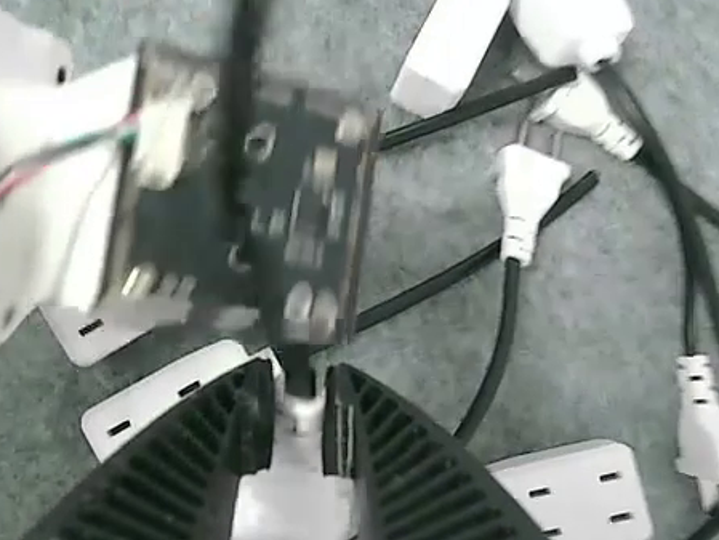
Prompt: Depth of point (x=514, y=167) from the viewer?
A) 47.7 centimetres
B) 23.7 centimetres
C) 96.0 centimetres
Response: B

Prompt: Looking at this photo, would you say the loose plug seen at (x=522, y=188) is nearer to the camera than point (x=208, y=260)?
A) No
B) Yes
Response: A

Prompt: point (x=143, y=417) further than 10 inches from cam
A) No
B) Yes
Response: A

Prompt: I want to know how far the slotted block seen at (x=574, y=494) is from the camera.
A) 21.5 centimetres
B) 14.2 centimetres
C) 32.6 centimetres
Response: A

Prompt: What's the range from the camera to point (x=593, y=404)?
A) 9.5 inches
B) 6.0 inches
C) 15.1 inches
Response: A

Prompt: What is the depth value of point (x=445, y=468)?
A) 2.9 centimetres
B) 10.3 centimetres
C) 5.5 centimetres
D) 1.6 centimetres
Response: B

